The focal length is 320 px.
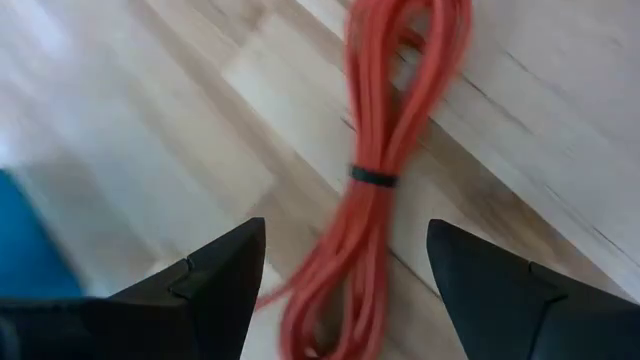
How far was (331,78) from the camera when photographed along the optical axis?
129 mm

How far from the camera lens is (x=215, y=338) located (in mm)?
67

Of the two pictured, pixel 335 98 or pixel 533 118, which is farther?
pixel 335 98

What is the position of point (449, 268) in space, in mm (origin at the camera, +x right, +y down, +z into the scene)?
(36, 24, 91)

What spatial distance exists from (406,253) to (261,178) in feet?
0.223

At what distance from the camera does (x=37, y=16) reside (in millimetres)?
177

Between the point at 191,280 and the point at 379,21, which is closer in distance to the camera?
the point at 191,280

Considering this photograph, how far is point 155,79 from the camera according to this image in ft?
0.509

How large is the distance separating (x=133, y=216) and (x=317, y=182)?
0.102 metres

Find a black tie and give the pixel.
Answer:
(375, 177)

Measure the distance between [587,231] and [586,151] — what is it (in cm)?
2.7

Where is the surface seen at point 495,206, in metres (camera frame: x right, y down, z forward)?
(0.062, 0.008, 0.114)

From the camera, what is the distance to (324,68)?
130mm

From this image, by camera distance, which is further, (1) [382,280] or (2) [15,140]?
(2) [15,140]

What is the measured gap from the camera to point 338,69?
12.8 centimetres

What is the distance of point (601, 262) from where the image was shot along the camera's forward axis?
106 mm

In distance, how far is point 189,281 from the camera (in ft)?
0.210

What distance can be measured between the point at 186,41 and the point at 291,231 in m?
0.100
